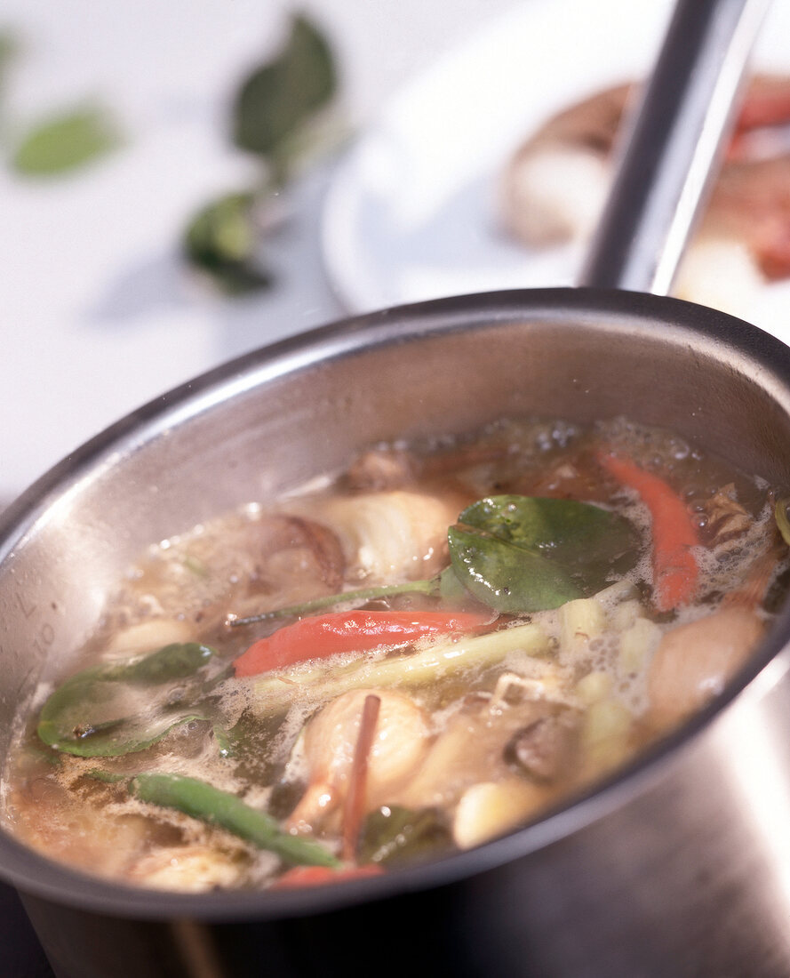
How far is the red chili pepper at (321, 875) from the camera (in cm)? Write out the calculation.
Edges: (279, 878), (381, 872)
True size: about 2.1 cm
Apparent size = sqrt((381 - 279)^2 + (878 - 872)^2) = 102 px
Focal length: about 2740 px
Depth = focal length * true size / apparent size = 2740 * 2.1 / 102 = 56.4 cm
